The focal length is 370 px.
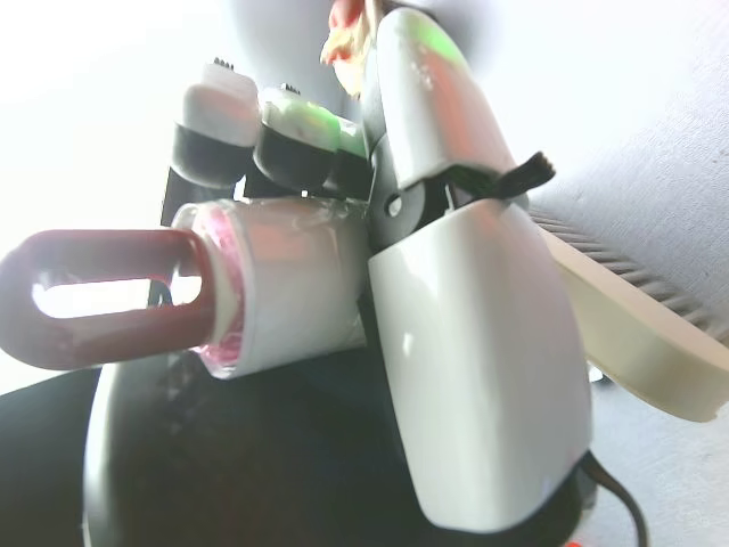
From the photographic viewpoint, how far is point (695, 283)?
17.0 cm

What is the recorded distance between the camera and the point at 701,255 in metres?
0.165

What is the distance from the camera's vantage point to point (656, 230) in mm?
179

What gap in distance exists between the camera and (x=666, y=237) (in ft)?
0.578

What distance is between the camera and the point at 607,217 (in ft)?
0.650

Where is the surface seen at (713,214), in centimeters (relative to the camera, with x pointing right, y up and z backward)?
(15.9, 3.6, -15.7)

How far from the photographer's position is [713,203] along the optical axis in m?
0.155

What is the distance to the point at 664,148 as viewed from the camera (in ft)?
0.544

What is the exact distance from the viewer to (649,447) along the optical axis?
21.6cm

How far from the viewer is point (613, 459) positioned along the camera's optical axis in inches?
9.53
